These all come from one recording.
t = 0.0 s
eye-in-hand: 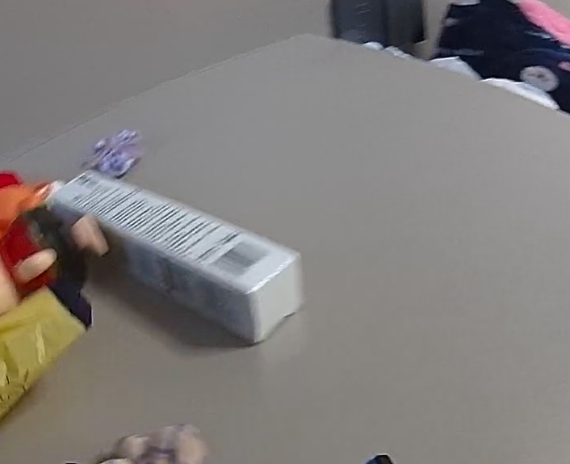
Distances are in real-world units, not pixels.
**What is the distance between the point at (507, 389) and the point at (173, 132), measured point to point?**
about 27.6cm

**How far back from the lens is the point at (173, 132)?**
about 34.8cm

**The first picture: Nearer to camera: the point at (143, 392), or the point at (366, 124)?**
the point at (143, 392)

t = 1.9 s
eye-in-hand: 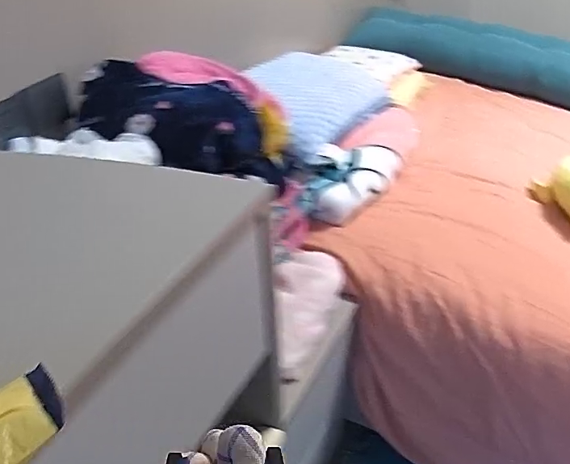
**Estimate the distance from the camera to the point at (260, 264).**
about 42.0cm

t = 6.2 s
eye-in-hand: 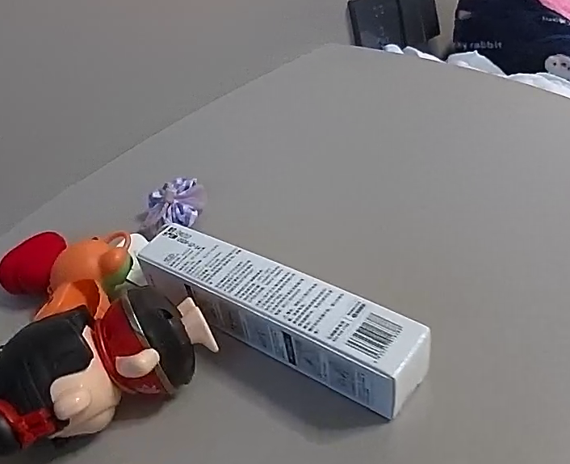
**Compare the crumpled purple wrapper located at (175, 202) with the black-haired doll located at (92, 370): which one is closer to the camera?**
the black-haired doll

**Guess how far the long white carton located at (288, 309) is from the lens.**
about 18.7cm

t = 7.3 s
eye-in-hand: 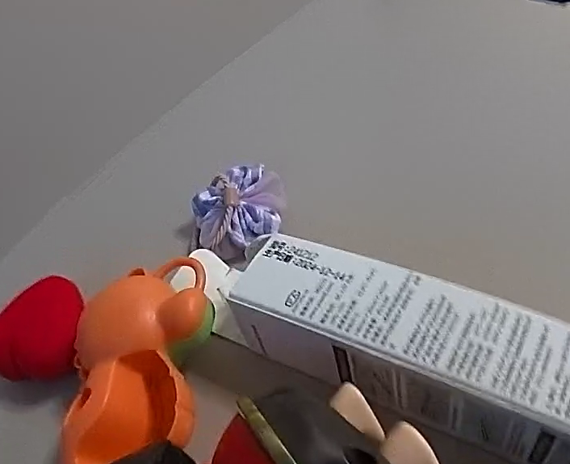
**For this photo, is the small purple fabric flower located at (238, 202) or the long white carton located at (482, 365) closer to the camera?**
the long white carton

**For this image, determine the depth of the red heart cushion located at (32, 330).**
about 16.1cm

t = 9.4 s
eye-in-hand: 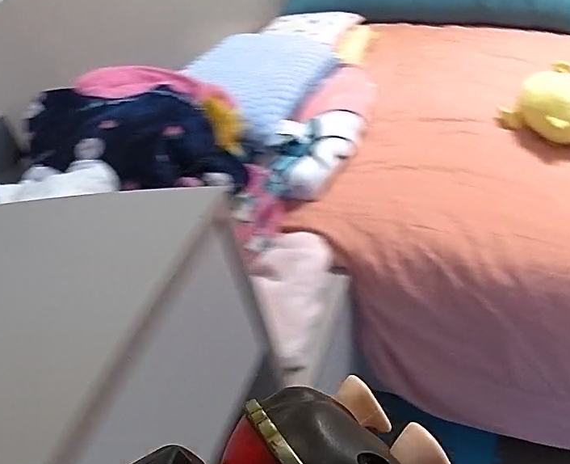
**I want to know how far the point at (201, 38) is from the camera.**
about 127.8cm

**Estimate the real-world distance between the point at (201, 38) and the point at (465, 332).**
about 100.3cm

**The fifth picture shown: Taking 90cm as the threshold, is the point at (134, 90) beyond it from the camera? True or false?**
false

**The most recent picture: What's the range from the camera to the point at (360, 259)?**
about 75.3cm

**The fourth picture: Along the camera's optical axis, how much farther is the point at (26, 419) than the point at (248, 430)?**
about 7.3cm

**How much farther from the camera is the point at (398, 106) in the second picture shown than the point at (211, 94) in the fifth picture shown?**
46.9cm

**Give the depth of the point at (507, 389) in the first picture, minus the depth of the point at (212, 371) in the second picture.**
-22.6cm

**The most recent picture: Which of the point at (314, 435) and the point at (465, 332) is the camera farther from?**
the point at (465, 332)

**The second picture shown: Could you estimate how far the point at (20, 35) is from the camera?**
about 65.1cm

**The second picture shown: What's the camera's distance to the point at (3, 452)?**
about 11.5cm

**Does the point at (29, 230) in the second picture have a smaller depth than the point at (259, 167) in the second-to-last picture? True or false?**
false

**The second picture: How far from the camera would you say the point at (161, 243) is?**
about 34.1cm

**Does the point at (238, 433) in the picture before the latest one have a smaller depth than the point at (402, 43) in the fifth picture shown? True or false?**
true

